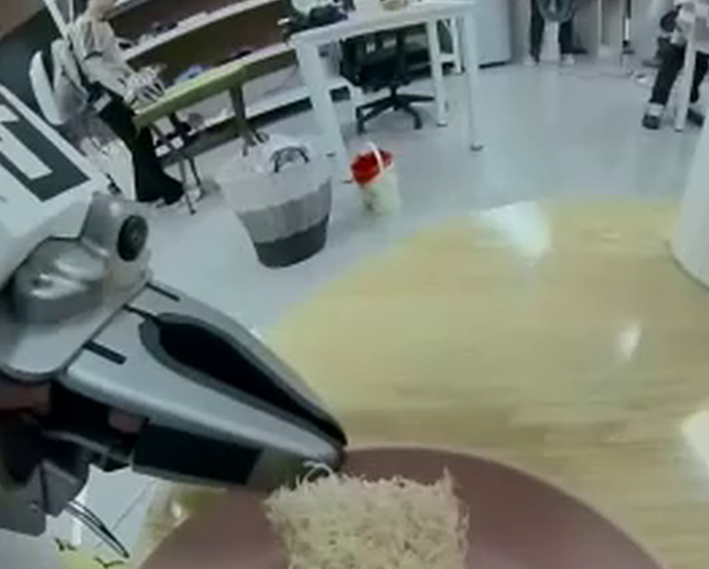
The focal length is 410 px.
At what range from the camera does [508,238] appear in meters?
0.294

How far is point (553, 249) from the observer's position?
27.4cm

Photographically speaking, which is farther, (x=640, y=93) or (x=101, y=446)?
(x=640, y=93)

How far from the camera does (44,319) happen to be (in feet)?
0.372

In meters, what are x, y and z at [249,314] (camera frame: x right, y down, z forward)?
(-0.416, 0.106, 1.618)

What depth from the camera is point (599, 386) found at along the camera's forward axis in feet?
0.594

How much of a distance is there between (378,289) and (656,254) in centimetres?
19.3

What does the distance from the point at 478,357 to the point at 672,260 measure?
16.1 cm

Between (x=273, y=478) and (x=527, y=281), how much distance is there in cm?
19.9

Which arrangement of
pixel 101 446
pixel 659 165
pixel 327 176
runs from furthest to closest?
pixel 659 165 → pixel 327 176 → pixel 101 446

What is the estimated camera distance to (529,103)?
2.934m

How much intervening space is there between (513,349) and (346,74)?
302.5 centimetres

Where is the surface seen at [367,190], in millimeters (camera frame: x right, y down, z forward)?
(58, -418, 1881)

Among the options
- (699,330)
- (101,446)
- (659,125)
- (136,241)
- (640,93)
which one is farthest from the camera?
(640,93)

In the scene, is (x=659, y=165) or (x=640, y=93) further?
(x=640, y=93)

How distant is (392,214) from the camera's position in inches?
77.15

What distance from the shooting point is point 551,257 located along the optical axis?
10.51 inches

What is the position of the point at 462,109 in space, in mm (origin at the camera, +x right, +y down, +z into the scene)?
(746, -1285, 2979)

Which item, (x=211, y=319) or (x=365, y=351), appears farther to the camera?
(x=365, y=351)

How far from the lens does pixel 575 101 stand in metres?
2.901

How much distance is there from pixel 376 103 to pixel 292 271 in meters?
1.826

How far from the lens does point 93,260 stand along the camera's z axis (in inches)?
5.07

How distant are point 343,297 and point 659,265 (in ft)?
0.700
